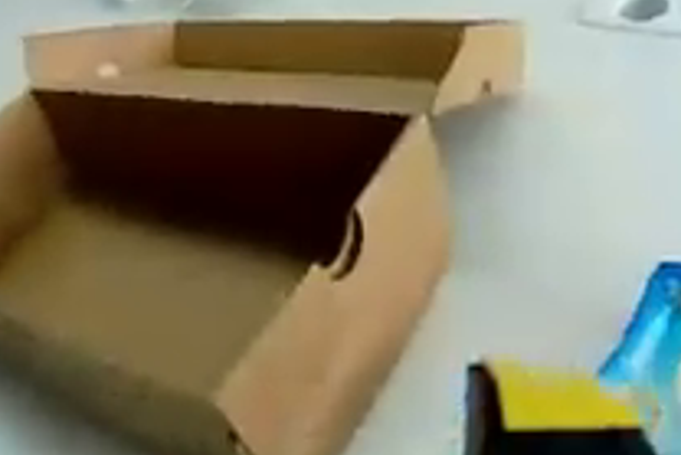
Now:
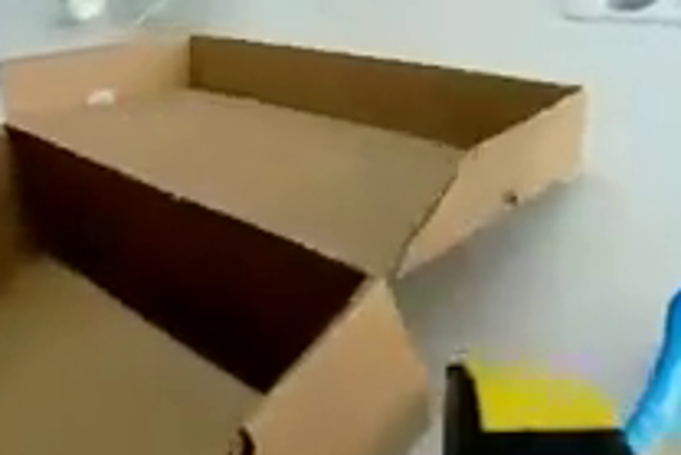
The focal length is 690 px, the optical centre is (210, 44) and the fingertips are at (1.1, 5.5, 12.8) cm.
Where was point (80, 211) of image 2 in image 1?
[119, 167]
